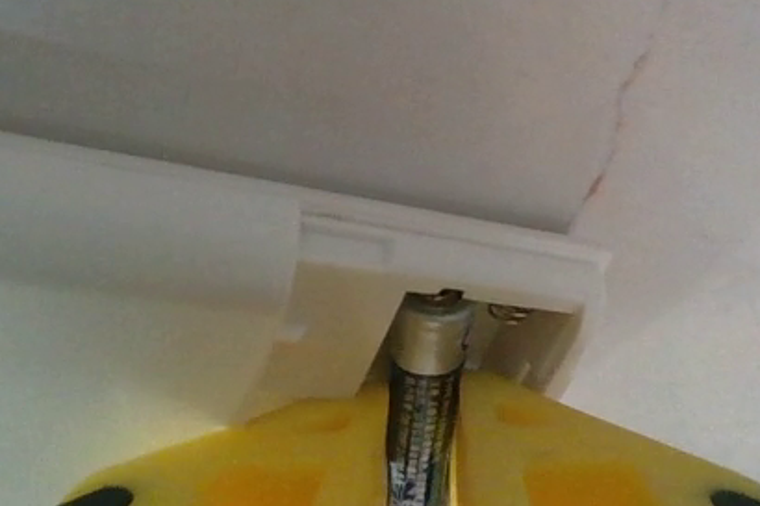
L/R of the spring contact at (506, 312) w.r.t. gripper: Right
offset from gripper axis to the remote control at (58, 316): Left: 31 mm; up: 32 mm
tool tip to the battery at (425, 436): 5 mm
